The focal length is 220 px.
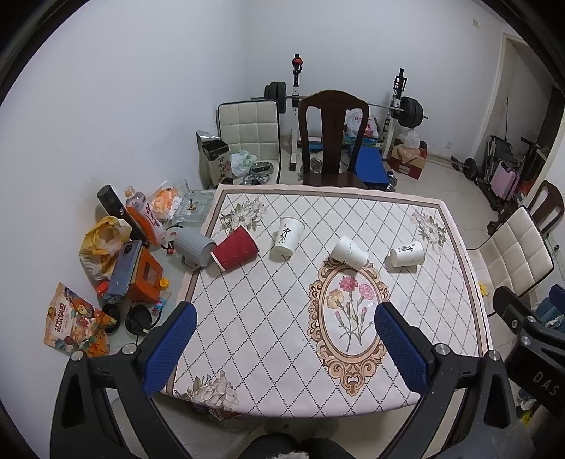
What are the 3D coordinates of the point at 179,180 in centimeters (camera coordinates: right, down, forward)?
(-38.6, -21.8, 72.0)

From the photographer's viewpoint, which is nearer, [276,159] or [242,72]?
[276,159]

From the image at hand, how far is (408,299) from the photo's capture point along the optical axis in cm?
48.9

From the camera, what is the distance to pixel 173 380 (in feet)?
1.243

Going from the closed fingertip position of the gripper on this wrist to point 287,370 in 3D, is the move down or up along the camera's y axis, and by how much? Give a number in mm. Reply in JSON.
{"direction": "down", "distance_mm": 248}

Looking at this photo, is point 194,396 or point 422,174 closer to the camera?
point 194,396

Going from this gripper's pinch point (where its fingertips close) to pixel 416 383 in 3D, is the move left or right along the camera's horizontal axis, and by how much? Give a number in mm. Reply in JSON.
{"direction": "right", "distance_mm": 57}

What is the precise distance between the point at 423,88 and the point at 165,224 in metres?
2.634

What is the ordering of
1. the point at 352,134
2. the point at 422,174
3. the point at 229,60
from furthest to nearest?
the point at 422,174 → the point at 352,134 → the point at 229,60

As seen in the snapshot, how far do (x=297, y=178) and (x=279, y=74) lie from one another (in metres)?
1.114

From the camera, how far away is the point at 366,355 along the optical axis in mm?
416

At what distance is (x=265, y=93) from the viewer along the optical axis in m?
1.562

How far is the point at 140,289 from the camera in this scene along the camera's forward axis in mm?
430

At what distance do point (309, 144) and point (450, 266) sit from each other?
197.3 centimetres

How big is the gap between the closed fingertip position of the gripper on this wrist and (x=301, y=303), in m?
0.394

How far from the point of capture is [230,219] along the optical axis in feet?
2.210

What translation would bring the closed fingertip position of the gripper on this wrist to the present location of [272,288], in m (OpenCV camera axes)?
(-0.029, 0.089, 0.399)

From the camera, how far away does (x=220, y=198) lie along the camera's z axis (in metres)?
0.734

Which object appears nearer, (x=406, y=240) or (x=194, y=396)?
(x=194, y=396)

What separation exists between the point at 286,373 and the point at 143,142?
0.844 meters

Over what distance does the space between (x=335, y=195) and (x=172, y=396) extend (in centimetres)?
77.7

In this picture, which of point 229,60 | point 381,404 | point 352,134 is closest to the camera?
point 381,404

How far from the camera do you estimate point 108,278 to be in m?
0.441

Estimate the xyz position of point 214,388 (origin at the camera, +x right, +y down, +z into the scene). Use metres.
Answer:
(-0.153, 0.329, 0.378)

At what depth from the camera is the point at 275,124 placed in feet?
4.055

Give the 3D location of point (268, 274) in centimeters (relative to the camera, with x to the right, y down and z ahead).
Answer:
(-3.8, 9.2, 55.4)

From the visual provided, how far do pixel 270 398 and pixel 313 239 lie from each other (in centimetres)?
43.1
